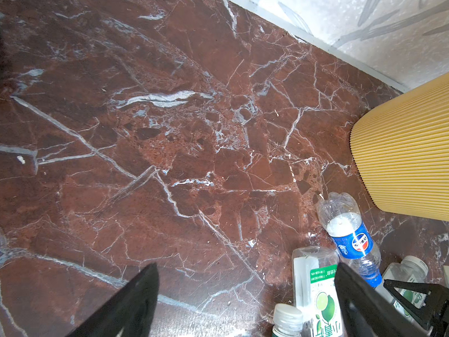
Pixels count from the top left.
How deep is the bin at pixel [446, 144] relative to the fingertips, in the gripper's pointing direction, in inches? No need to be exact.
7
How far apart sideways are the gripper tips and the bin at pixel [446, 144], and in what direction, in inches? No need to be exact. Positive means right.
11
